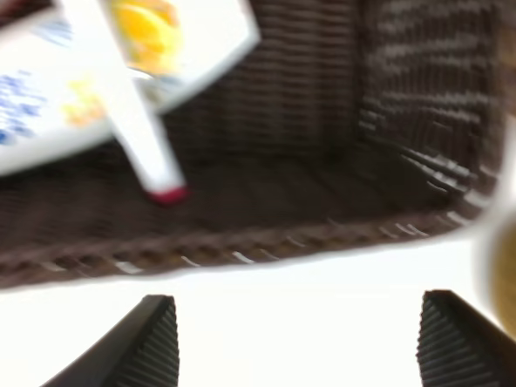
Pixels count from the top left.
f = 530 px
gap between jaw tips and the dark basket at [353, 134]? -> 0.161m
